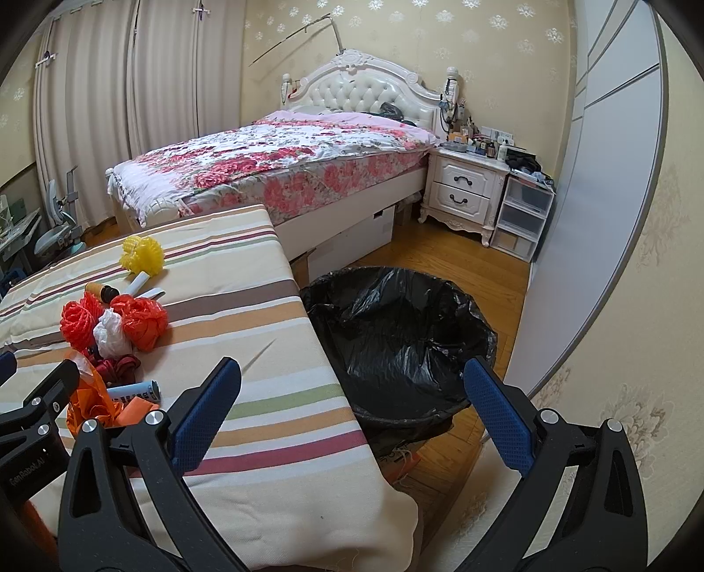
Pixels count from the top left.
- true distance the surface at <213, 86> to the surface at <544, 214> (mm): 3337
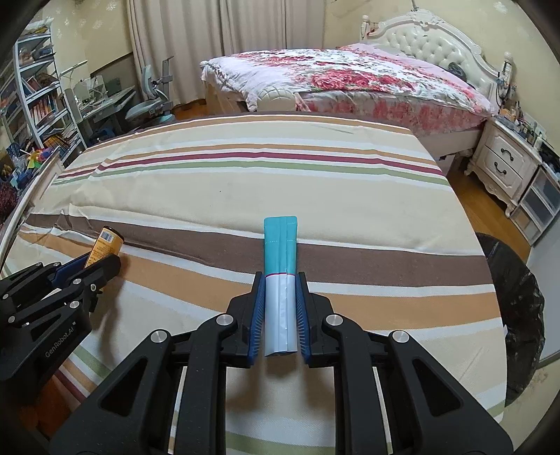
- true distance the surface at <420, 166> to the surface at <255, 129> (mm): 228
